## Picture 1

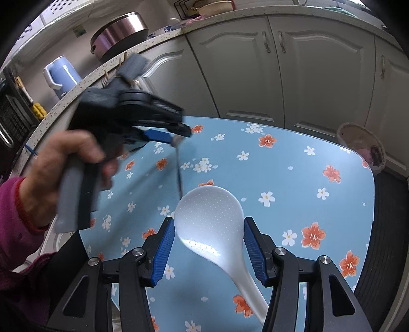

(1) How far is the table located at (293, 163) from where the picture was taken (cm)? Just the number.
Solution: 19.6
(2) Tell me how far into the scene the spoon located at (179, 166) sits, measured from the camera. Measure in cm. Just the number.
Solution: 26.9
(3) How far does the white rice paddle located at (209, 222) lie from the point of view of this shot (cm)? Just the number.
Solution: 11.7
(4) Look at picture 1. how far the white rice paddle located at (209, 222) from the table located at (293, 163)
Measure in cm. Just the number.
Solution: 15.4
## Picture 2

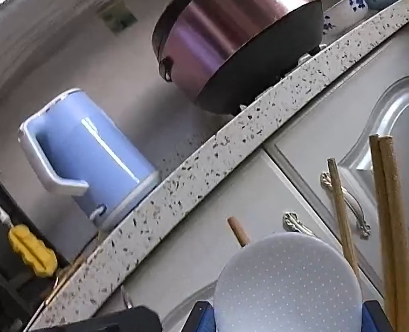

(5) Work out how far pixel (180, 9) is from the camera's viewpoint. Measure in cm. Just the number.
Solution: 48.4
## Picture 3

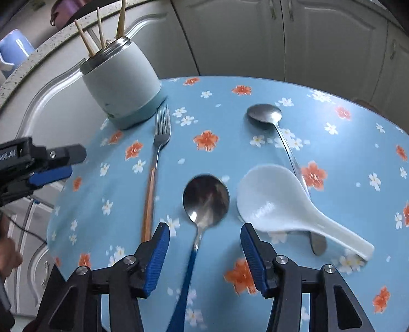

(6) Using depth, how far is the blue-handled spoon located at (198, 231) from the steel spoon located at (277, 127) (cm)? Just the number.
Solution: 13.4
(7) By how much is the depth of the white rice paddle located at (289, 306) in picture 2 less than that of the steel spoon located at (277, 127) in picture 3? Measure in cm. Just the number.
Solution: 6.4
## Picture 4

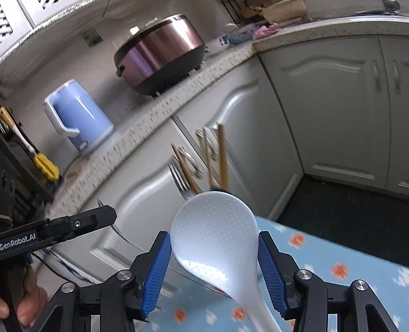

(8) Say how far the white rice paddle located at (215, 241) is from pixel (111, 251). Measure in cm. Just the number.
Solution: 42.9
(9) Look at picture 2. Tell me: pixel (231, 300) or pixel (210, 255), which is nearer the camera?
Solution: pixel (231, 300)
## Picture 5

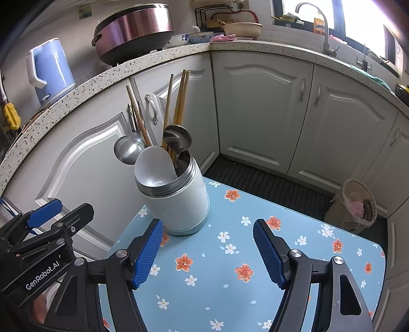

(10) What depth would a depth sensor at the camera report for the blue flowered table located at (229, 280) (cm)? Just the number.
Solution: 20.9
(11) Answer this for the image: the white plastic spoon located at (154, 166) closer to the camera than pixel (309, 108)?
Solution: yes
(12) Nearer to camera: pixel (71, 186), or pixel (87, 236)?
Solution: pixel (71, 186)
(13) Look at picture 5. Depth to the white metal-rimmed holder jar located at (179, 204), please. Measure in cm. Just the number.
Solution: 19.9
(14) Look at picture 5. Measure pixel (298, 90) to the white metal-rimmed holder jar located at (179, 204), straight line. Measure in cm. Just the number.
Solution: 65.1
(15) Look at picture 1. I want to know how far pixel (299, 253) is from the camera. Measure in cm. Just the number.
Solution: 13.3
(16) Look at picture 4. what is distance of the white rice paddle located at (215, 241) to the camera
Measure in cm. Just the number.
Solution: 11.2
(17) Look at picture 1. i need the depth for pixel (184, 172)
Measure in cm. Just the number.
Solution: 25.6
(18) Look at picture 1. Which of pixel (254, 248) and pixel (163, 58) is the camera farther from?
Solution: pixel (163, 58)
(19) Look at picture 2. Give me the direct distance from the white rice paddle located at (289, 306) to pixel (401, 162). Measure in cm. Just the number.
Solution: 42.1
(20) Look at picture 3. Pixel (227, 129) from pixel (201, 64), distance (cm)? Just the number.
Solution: 79.4
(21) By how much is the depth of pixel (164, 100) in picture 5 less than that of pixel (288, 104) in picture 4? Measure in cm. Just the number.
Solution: 27.8
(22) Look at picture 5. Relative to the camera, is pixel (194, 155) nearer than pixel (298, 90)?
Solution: no
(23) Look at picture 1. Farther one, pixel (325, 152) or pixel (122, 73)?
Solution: pixel (325, 152)
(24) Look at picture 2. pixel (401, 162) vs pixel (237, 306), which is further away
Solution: pixel (401, 162)
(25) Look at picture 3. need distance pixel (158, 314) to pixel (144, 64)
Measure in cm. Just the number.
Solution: 29.4
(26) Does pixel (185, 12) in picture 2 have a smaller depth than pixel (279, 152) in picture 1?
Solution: no
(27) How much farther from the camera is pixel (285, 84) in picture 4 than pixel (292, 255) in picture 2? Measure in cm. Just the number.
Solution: 57.1
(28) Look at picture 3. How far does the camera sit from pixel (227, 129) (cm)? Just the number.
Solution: 18.8
